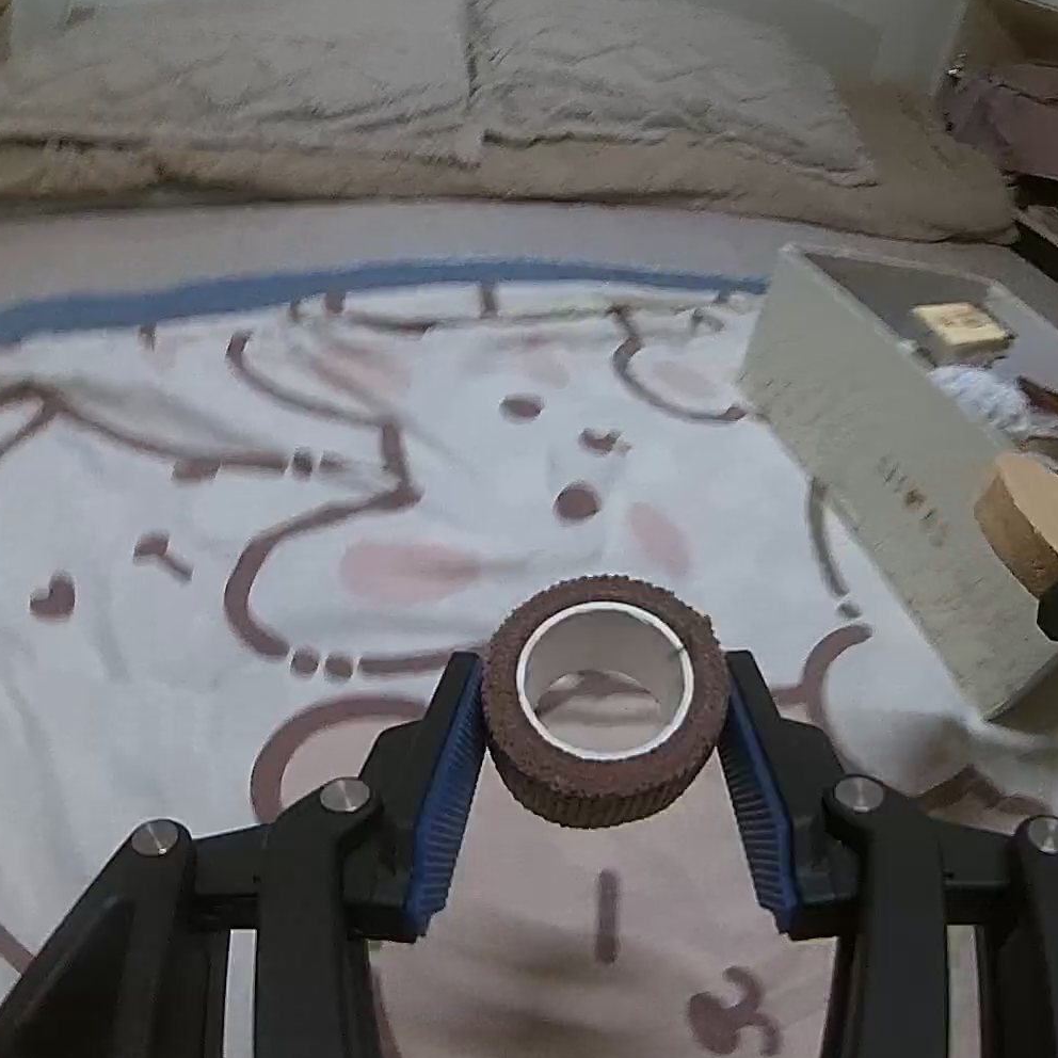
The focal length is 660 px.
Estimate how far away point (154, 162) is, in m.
0.51
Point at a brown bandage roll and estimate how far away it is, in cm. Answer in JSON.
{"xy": [628, 628], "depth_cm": 11.3}
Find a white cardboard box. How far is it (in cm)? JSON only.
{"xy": [900, 460], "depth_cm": 33.3}
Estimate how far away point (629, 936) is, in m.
0.19
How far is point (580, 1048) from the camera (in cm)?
15.3
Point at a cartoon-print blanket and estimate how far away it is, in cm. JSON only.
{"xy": [130, 571], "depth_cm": 24.6}
